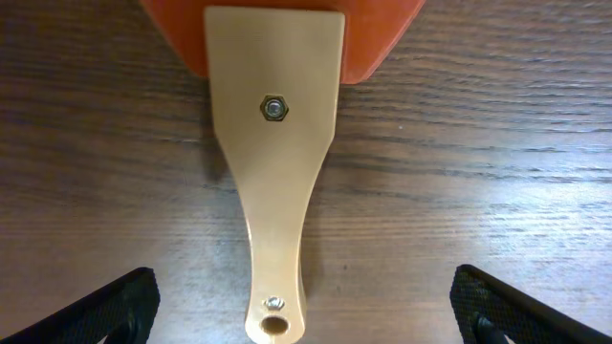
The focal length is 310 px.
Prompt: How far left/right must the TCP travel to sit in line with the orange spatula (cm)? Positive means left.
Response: 0.6

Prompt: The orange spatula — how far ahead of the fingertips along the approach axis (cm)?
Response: 1.1

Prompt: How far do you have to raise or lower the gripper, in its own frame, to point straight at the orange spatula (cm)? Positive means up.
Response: 6.6

